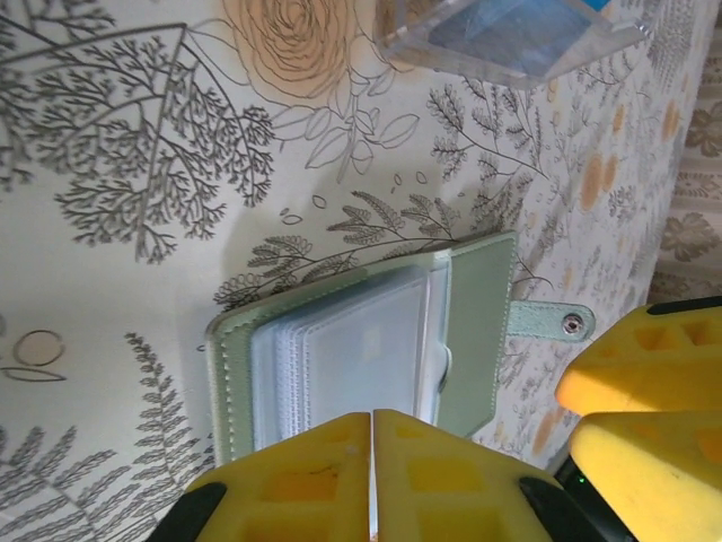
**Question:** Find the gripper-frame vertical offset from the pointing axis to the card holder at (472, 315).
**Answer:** 3.1cm down.

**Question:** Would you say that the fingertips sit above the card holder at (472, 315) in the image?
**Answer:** No.

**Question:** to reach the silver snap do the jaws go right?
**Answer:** Yes.

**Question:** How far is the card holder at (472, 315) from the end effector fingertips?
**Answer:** 11.3cm.

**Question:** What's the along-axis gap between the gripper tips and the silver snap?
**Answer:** 12.7cm.

